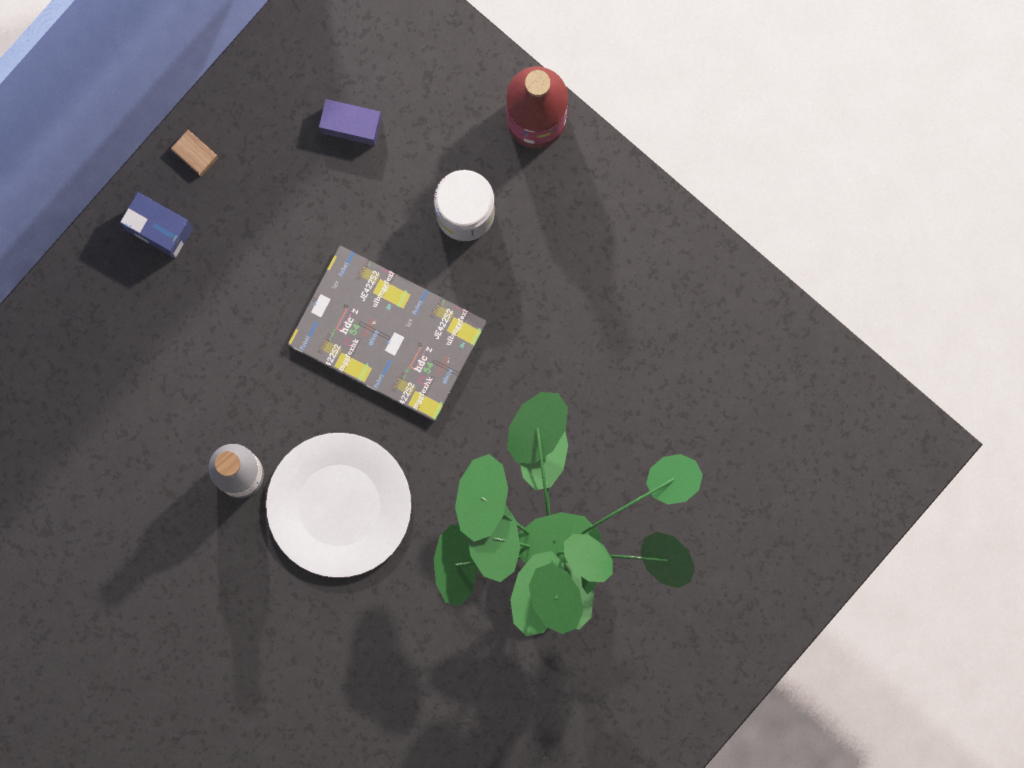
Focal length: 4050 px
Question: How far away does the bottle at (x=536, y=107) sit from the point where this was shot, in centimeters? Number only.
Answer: 495

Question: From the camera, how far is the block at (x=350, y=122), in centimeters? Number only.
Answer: 513

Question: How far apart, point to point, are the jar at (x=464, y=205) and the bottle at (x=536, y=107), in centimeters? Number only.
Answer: 16

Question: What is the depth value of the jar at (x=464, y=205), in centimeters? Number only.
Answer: 503

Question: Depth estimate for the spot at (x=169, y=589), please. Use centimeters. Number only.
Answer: 514

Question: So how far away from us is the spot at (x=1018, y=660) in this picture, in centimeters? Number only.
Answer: 589

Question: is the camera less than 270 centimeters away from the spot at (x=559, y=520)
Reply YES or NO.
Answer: NO

